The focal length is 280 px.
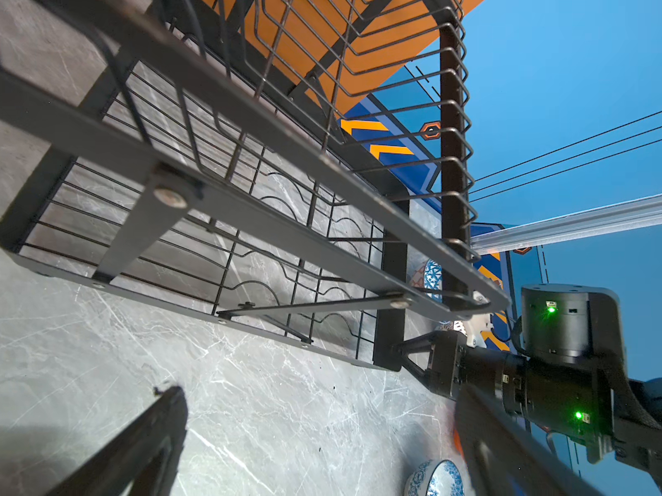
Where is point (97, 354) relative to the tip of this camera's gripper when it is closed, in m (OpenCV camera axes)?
(-0.195, 0.036, 0.138)

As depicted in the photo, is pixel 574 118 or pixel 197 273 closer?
pixel 197 273

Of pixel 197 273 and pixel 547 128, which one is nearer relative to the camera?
pixel 197 273

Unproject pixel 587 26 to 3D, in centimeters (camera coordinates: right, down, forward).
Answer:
(31.1, -25.1, 34.2)

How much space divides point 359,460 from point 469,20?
1.859 ft

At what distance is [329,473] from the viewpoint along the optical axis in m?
0.36

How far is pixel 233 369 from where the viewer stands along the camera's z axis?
0.31 meters

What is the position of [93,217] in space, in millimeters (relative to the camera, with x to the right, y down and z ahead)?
(-216, -26, 246)

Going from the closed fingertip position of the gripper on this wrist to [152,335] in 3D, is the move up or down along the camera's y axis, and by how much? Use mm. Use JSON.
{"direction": "down", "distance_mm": 29}

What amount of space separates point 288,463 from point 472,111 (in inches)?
21.63

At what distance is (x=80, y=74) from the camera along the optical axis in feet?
0.84

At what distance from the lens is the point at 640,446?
211 mm

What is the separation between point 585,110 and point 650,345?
462 millimetres

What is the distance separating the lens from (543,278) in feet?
2.38

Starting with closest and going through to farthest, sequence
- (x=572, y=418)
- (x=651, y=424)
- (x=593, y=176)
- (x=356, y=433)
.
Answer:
(x=651, y=424) < (x=572, y=418) < (x=356, y=433) < (x=593, y=176)

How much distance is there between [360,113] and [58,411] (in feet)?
1.69

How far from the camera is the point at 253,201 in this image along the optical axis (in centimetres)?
8.9

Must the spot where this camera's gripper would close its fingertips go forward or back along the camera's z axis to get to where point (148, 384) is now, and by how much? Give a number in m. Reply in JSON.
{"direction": "forward", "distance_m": 0.158}

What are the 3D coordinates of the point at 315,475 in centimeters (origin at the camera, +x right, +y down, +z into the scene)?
(-2.0, 26.4, 35.0)

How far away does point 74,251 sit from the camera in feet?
0.77

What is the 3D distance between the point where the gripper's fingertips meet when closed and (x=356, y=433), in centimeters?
37.1

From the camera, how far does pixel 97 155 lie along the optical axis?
74mm

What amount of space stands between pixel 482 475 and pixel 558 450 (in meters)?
0.77

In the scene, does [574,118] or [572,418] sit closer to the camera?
[572,418]

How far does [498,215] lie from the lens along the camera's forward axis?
74.1 centimetres

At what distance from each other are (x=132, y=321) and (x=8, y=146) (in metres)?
0.17

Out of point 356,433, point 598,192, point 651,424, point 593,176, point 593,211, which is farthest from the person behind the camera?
point 593,211
